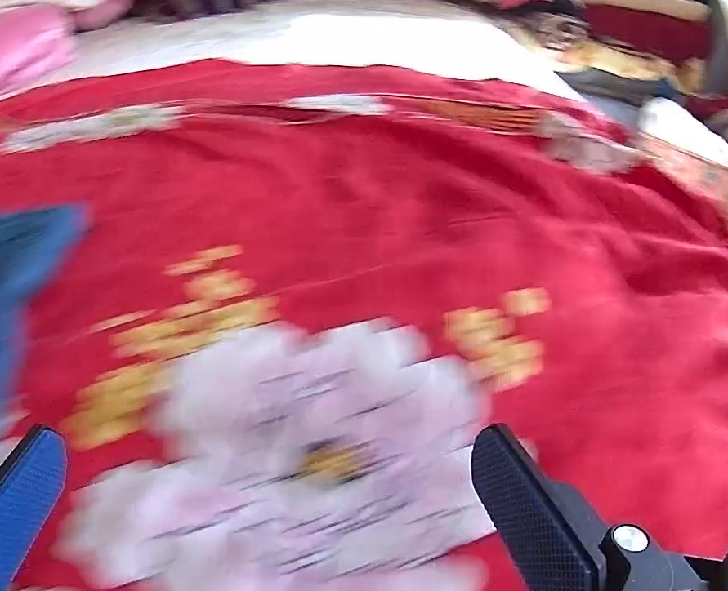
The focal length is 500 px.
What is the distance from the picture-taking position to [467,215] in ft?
1.05

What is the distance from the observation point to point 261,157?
394mm

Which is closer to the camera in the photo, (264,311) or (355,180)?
(264,311)

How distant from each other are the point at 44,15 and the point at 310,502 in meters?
1.14

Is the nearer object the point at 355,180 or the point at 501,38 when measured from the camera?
the point at 355,180

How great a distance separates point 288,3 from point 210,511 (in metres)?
1.60

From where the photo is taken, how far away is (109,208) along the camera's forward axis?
1.054 feet

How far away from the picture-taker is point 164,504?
165 millimetres

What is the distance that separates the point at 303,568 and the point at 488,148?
1.085ft

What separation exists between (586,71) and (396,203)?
1391 mm

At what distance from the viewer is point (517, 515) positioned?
0.299ft

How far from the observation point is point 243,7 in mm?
1351

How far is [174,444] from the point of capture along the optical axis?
0.606 ft

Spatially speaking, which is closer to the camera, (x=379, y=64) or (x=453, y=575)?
(x=453, y=575)

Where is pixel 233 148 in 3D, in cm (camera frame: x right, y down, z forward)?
(-10.7, -12.4, 40.0)

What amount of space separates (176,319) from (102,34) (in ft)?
4.40

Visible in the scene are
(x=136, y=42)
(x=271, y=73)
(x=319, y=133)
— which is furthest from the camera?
(x=136, y=42)

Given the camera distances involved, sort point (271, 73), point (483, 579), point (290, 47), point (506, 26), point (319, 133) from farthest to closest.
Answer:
point (506, 26)
point (290, 47)
point (271, 73)
point (319, 133)
point (483, 579)

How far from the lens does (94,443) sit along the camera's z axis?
0.18 m

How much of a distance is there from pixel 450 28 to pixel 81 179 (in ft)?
3.17

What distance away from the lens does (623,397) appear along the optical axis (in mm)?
215

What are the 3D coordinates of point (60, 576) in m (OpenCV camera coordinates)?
(-0.102, 0.102, 0.134)

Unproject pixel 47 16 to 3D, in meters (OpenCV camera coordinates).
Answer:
(-0.655, -0.622, 0.813)
